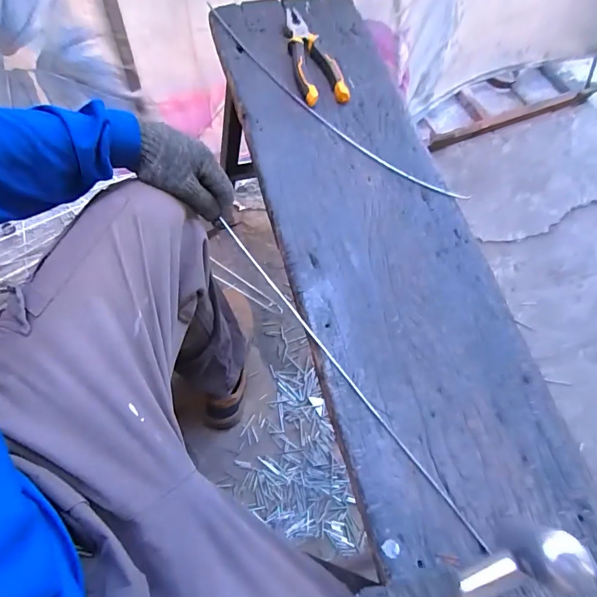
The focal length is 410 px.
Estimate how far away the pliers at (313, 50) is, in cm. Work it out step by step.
Edge pixels: (295, 8), (338, 103)
Actual span across the view ≈ 16.4 cm
Apparent span = √((338 − 295)² + (103 − 8)²) = 104 px
Distance = focal length × actual span / apparent span = 410 × 16.4 / 104 = 64.7 cm
